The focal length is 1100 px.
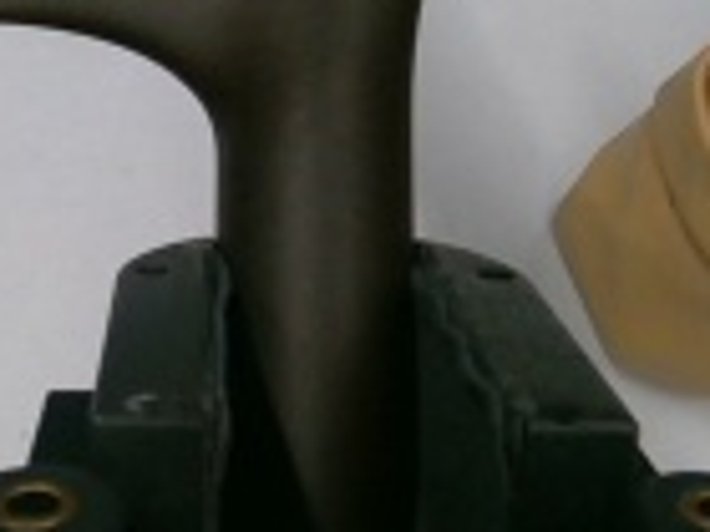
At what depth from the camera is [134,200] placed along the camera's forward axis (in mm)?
276

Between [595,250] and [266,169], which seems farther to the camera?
[595,250]

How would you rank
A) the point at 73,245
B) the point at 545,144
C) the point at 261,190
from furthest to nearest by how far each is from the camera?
the point at 545,144
the point at 73,245
the point at 261,190

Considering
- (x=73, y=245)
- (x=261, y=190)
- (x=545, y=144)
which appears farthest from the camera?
(x=545, y=144)

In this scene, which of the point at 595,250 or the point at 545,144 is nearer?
the point at 595,250

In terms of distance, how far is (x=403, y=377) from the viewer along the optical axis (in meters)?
0.09

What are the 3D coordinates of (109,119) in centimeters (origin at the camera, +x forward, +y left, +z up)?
(28.3, 6.5, 3.9)

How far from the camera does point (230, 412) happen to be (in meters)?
0.09

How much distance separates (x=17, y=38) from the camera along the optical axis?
28.5 centimetres

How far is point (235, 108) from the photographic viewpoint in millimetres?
89

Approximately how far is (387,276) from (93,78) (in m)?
0.21

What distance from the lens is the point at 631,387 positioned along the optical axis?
29.0cm

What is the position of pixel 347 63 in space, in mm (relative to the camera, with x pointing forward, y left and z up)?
(89, 1, 16)

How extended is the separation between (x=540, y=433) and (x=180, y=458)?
0.076 ft

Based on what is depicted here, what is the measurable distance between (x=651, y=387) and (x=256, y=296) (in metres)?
0.22

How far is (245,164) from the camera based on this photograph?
89 millimetres

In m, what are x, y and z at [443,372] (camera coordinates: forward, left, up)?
(0.085, -0.006, -0.008)

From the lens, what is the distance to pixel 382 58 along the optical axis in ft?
0.30

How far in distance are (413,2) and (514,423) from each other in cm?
3.7

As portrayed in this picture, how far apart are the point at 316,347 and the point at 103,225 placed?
0.635 feet

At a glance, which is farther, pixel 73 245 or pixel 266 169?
pixel 73 245

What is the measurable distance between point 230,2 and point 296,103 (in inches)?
0.40

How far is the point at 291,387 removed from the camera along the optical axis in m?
0.09
